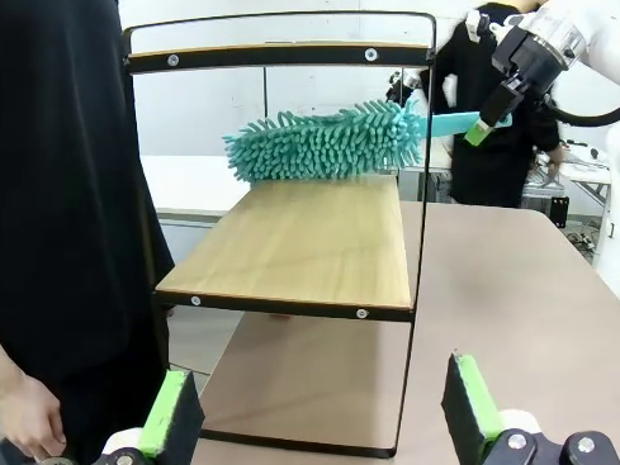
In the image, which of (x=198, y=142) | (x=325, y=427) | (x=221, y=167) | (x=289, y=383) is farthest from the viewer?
(x=198, y=142)

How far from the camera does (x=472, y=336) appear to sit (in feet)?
1.841

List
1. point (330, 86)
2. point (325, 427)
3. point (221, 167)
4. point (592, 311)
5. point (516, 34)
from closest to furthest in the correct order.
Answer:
1. point (325, 427)
2. point (516, 34)
3. point (592, 311)
4. point (221, 167)
5. point (330, 86)

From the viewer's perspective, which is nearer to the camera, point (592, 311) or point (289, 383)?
point (289, 383)

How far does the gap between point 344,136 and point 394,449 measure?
434 millimetres

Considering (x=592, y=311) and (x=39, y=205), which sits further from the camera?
(x=592, y=311)

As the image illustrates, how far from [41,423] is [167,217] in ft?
2.303

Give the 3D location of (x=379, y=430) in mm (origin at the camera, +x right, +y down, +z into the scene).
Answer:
(69, 191, 415)

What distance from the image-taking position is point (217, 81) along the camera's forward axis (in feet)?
10.627

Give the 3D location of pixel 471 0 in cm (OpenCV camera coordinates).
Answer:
(123.3, -174.5, 302.5)

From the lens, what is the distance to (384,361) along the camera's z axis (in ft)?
1.702

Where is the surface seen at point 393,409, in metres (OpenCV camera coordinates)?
(0.087, 0.180, 0.440)

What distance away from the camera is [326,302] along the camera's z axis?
13.04 inches

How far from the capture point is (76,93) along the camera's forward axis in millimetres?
467

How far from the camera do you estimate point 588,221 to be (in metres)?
3.573

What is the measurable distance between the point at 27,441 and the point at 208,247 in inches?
12.93

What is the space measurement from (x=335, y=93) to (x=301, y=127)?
2.970 m

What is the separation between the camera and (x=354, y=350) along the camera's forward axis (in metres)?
0.541

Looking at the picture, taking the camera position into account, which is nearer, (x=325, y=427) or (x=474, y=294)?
(x=325, y=427)

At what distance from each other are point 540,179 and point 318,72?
207.0 cm

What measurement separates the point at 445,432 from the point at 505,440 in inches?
14.25

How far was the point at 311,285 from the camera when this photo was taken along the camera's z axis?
35.3 cm

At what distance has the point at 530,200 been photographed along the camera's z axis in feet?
6.384
